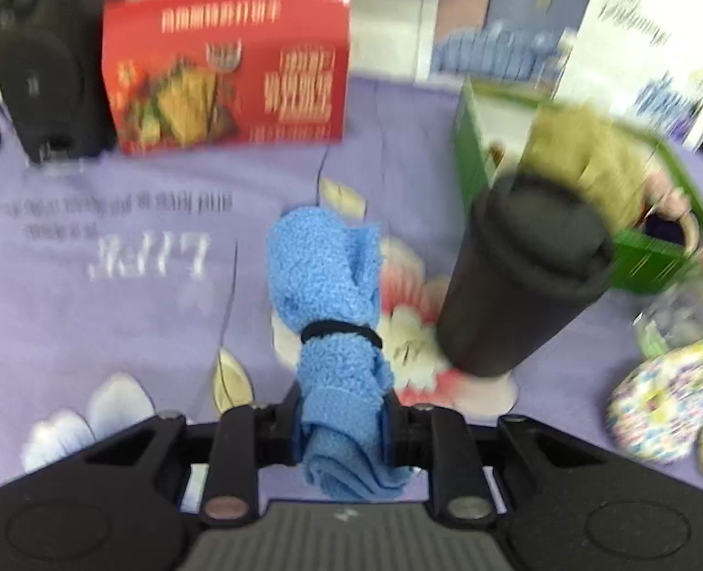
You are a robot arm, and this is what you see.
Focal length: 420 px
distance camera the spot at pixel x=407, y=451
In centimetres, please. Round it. roughly 10 centimetres
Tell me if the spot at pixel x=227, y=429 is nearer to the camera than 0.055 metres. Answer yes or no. no
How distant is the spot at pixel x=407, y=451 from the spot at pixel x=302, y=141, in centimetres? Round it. roughly 35 centimetres
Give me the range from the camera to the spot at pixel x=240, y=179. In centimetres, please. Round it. roughly 35 centimetres
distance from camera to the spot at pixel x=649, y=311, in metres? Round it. roughly 0.29 metres
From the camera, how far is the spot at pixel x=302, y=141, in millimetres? roughly 390 millimetres
